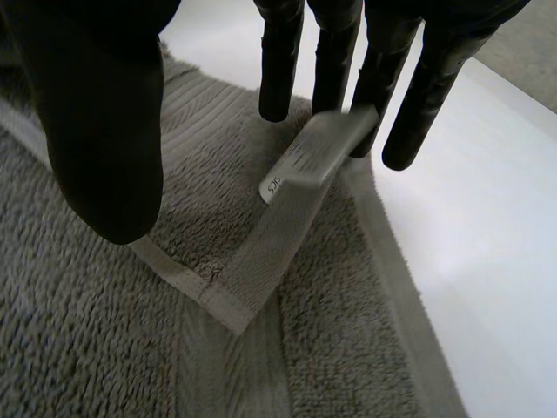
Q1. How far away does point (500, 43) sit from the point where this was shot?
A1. Roughly 60.9cm

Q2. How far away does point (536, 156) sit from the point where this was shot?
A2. Roughly 39.2cm

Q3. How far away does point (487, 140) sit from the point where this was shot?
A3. Roughly 37.8cm

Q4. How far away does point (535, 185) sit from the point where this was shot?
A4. Roughly 35.4cm

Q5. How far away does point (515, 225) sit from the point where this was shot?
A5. Roughly 30.9cm

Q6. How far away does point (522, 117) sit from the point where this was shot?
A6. Roughly 46.5cm

